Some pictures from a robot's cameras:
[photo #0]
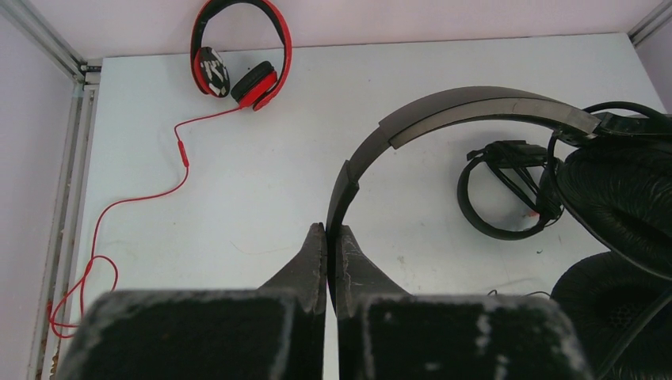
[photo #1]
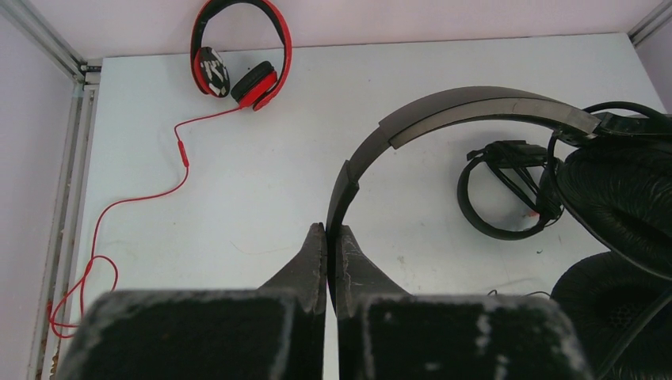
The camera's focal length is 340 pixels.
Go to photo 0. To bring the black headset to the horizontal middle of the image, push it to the left.
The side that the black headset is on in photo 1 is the right.
